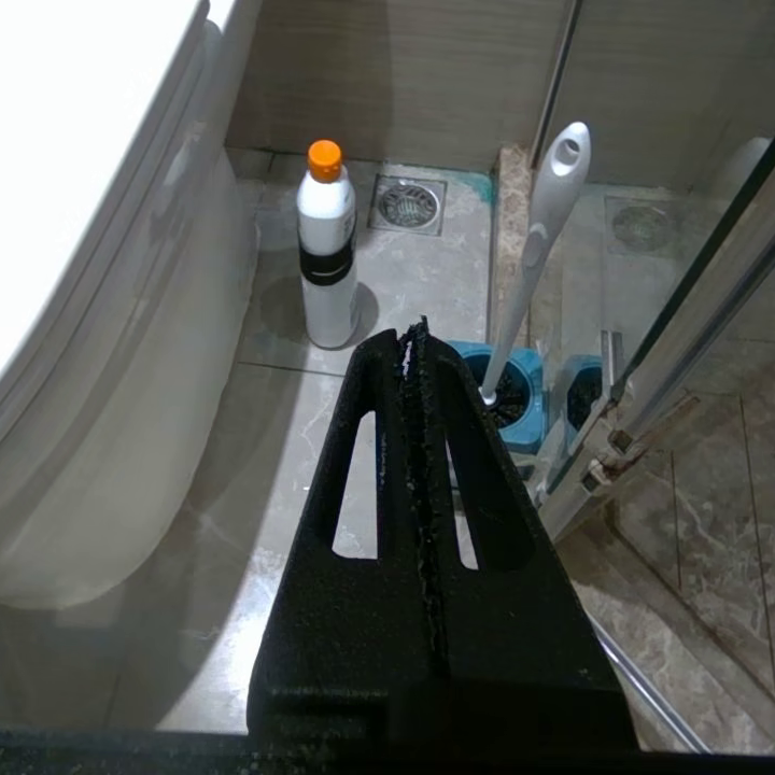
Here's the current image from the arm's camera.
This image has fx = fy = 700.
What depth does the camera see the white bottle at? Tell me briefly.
The camera is 68.0 cm from the white bottle.
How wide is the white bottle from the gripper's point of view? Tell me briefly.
That'd be about 5.5 cm.
